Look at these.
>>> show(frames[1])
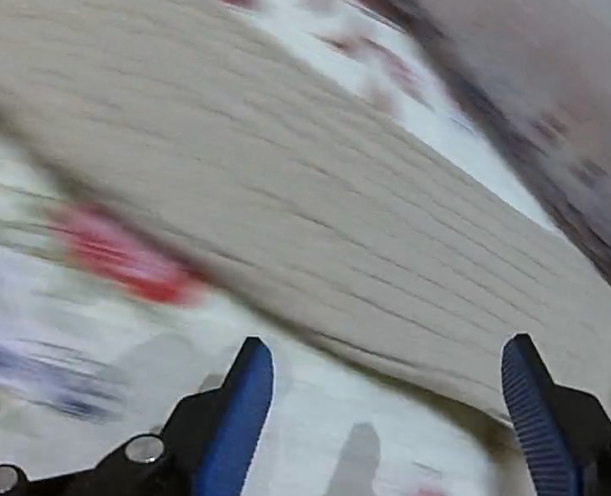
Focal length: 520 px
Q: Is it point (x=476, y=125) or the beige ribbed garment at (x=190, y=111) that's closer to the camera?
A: beige ribbed garment at (x=190, y=111)
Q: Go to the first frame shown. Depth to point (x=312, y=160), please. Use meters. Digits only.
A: 0.187
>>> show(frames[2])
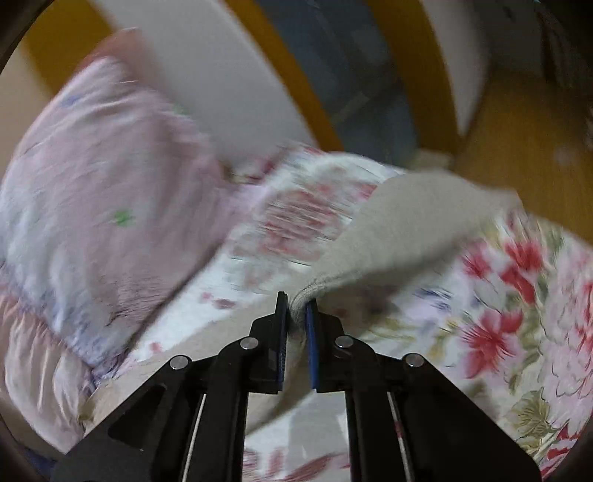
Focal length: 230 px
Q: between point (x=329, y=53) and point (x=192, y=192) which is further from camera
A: point (x=329, y=53)
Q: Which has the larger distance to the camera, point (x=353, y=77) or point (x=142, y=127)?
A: point (x=353, y=77)
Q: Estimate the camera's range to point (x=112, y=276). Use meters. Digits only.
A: 0.226
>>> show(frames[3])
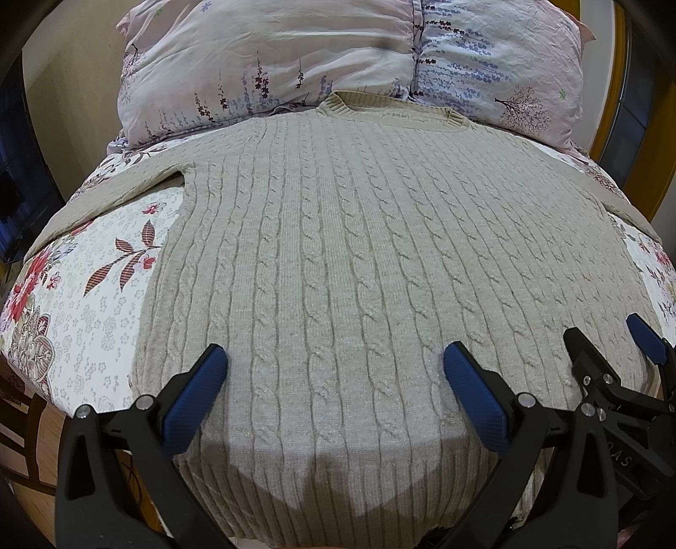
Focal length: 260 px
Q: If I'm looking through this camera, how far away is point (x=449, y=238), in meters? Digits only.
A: 0.156
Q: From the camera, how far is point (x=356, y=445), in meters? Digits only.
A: 0.086
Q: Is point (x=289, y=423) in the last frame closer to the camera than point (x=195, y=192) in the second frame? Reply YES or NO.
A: YES
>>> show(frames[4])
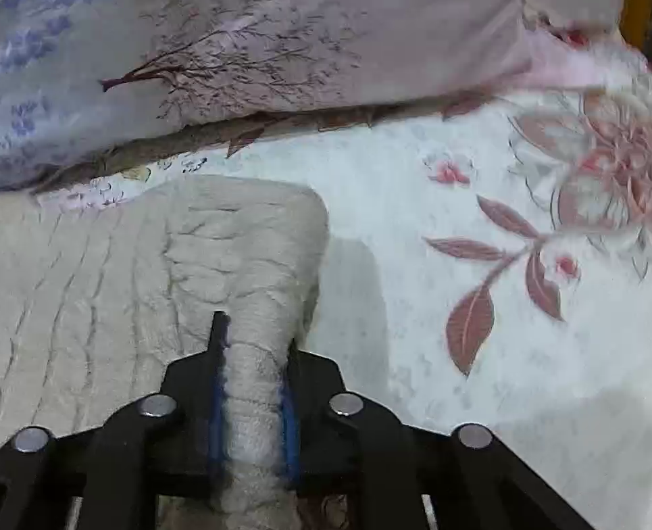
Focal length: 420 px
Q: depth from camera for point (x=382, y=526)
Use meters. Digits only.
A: 0.054
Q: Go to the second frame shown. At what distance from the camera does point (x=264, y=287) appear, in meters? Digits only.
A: 0.216
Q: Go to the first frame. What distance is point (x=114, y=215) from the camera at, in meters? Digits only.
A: 0.137
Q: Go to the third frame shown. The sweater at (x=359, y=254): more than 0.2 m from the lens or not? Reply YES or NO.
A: NO
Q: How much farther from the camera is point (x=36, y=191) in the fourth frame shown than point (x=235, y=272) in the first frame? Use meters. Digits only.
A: 0.070
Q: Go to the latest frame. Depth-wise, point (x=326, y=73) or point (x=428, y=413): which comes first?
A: point (x=428, y=413)
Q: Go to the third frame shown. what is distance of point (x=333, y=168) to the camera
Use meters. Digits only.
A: 0.211
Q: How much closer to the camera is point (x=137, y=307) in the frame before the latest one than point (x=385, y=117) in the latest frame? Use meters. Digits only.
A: 0.100
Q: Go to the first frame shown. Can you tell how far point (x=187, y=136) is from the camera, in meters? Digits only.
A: 0.156
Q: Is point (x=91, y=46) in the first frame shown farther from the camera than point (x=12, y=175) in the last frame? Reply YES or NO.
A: NO
